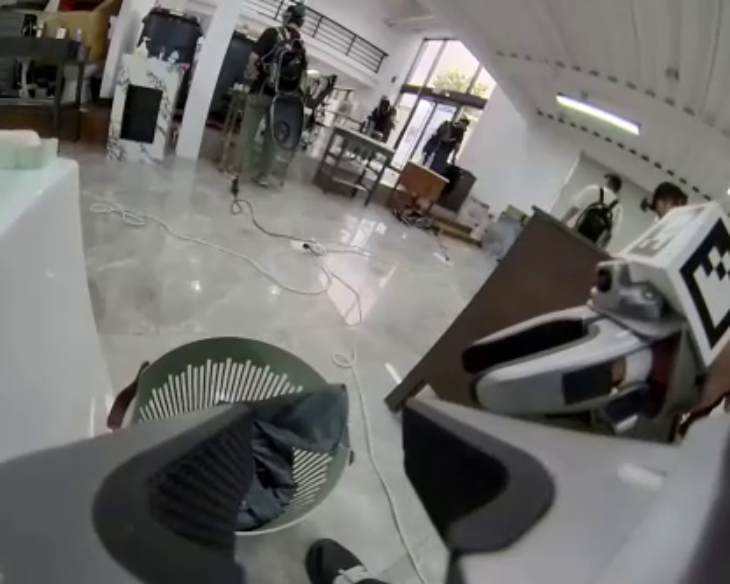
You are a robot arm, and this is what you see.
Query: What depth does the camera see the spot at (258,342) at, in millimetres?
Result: Looks like 468 millimetres.
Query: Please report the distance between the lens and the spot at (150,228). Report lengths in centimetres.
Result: Looks like 96.5 centimetres.
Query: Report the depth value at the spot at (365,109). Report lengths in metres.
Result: 7.039 metres, roughly.
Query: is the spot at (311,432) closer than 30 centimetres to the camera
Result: No.
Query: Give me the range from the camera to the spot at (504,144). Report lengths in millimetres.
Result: 4704 millimetres from the camera.
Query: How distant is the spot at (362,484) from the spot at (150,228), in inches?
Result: I'd say 51.9 inches.
